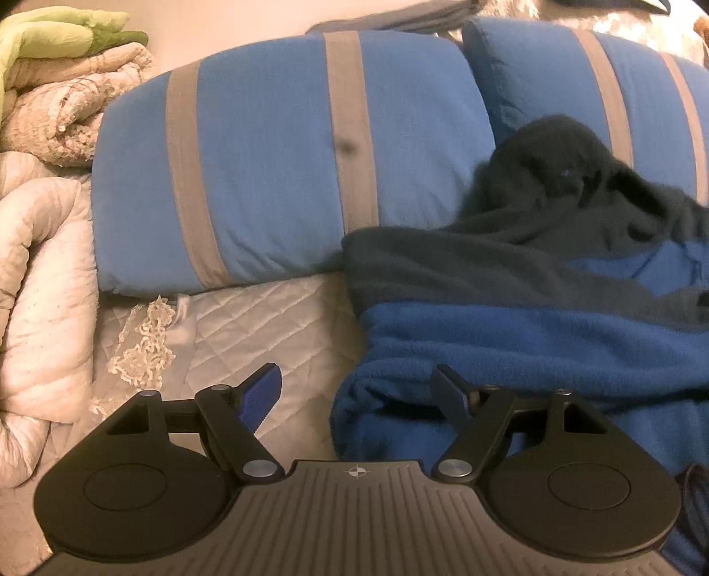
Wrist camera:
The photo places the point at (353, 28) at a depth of 38 centimetres.
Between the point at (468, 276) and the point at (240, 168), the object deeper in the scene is the point at (240, 168).
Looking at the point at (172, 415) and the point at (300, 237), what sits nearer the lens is the point at (172, 415).
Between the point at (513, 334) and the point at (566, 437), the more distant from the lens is the point at (513, 334).
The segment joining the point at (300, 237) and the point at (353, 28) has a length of 35 centimetres.
